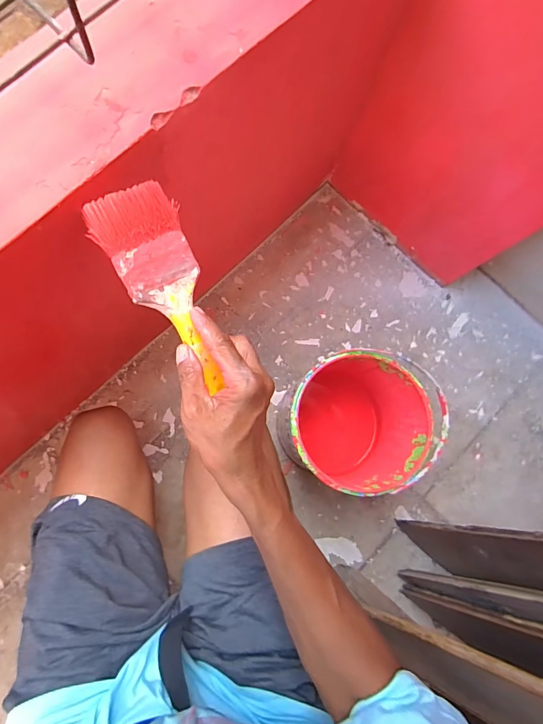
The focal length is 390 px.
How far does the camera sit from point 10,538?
2.013 feet

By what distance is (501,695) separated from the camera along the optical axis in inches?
16.10

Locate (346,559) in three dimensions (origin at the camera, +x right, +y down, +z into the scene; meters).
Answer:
(0.120, 0.332, 0.671)

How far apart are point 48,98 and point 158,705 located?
0.543 m

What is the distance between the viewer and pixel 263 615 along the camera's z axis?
40.7 centimetres

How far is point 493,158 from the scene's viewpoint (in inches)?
21.37

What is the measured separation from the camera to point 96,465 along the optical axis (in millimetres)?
469

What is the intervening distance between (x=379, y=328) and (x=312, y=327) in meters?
0.127

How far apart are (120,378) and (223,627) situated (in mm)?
428

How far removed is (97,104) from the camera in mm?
286

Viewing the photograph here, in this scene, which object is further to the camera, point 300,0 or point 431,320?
point 431,320

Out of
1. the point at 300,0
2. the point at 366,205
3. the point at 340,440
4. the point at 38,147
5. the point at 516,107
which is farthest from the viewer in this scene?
the point at 366,205

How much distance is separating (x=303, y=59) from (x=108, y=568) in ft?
1.884

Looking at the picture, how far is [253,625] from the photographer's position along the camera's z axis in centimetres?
40.2

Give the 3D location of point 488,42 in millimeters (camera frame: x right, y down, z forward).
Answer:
(232, -348, 450)

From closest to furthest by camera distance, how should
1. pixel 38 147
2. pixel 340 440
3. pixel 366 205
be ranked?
pixel 38 147 → pixel 340 440 → pixel 366 205

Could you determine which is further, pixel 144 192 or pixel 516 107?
pixel 516 107

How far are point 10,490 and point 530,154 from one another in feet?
2.962

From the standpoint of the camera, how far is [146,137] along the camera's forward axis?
292 mm

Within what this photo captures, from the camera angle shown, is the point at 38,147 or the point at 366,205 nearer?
the point at 38,147

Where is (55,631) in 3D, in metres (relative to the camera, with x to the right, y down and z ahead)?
(-0.228, 0.282, 0.386)

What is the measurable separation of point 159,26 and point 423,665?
2.411 feet

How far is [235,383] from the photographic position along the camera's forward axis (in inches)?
11.34
